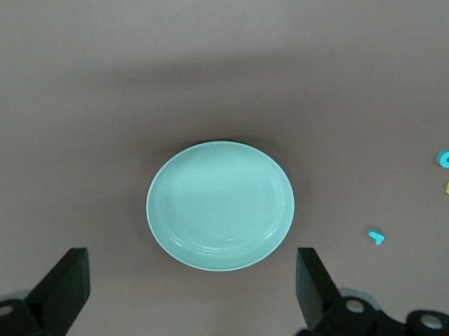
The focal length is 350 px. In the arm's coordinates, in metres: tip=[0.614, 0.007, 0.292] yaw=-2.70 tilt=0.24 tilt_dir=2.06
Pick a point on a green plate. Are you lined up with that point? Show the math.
Green plate: pixel (219, 199)
Where the gripper would land: (204, 95)
Offset right in the picture ≈ 0.018 m
Offset up in the picture ≈ -0.148 m
Picture right, in the arm's axes = (cos(yaw), sin(yaw)) = (cos(-2.70), sin(-2.70)) = (-0.904, -0.427)
Picture up, in the arm's axes = (-sin(yaw), cos(yaw)) = (0.427, -0.904)
Move = offset right × picture right + offset up × picture up = 0.018 × (-0.904, -0.427) + (-0.148) × (0.427, -0.904) = (-0.079, 0.126) m
Goal = tip + move = (0.614, 0.007) + (-0.079, 0.126) = (0.535, 0.133) m
Length of the move = √((-0.079)² + 0.126²) = 0.149 m
Lined up (within 0.02 m)? 0.149 ≥ 0.02, so no
